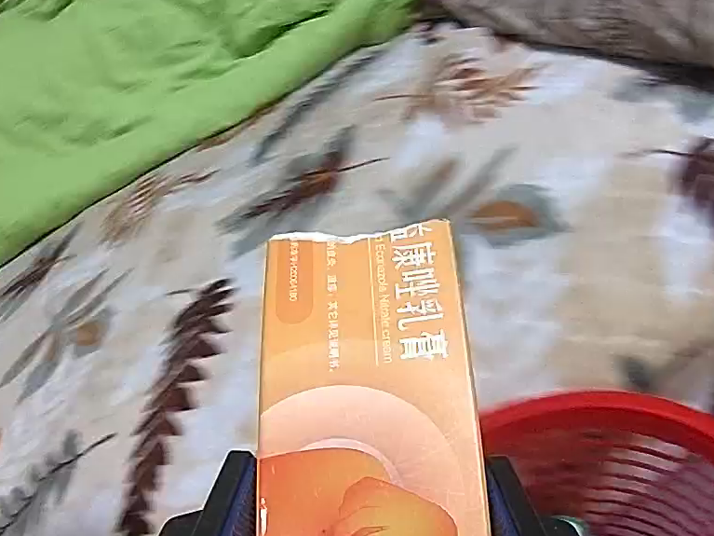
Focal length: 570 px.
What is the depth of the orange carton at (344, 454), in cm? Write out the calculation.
True span ≈ 4.5 cm
Endpoints: (258, 461), (479, 444)
Span in the image = sqrt((479 - 258)^2 + (461 - 444)^2) = 222 px
Depth = focal length * true span / span in the image = 570 * 4.5 / 222 = 11.6 cm
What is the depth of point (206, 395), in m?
0.34
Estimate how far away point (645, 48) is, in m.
0.39
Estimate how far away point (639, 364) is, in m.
0.27
